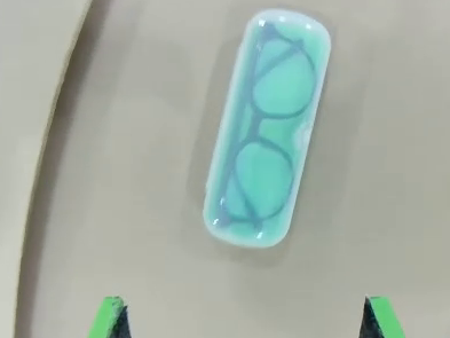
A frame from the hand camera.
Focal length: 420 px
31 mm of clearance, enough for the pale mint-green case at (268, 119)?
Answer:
no
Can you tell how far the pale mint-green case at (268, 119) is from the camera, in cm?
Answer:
27.8 cm
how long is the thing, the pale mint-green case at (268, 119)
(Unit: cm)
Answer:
17.0 cm
